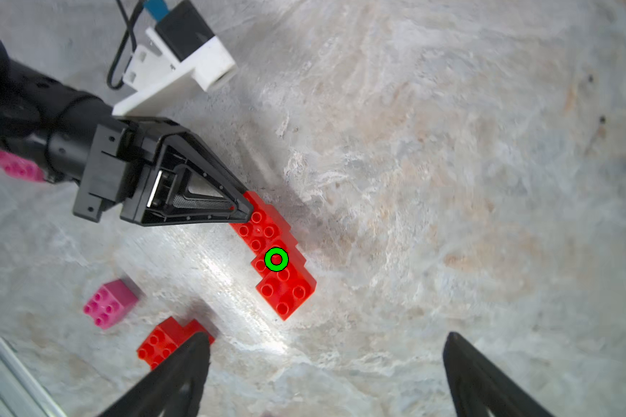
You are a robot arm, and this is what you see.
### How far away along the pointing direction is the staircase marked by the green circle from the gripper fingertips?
Roughly 9.9 cm.

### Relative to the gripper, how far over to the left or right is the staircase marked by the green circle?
4.7 cm to the left to line up with the staircase marked by the green circle.

